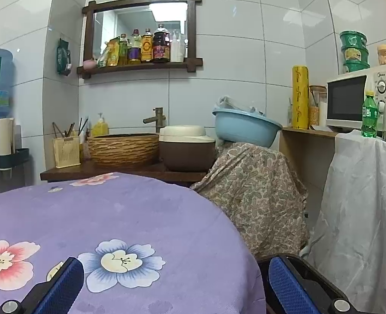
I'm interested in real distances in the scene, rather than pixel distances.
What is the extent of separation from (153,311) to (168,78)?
1.309 meters

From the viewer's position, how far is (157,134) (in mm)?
1073

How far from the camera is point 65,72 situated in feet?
3.588

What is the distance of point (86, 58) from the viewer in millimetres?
1294

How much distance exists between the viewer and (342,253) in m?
0.582

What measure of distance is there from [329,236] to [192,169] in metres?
0.598

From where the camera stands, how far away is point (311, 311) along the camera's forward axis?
0.062m

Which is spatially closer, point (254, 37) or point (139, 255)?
point (139, 255)

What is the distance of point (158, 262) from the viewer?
1.044 ft

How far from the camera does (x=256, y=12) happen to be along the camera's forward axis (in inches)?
50.50

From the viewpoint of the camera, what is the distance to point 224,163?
3.098 feet

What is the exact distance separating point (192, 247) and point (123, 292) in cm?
15.2

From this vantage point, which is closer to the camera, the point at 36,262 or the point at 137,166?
the point at 36,262

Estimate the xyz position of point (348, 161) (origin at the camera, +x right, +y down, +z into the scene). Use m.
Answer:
(0.529, -0.003, 0.666)

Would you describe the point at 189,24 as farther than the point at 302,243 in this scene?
Yes

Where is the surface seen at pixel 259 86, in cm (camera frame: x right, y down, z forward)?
(41.4, -44.7, 135.7)

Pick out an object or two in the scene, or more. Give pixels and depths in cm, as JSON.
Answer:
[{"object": "purple flowered tablecloth", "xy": [108, 233], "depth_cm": 39.7}]

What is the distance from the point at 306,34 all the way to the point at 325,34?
0.244 meters
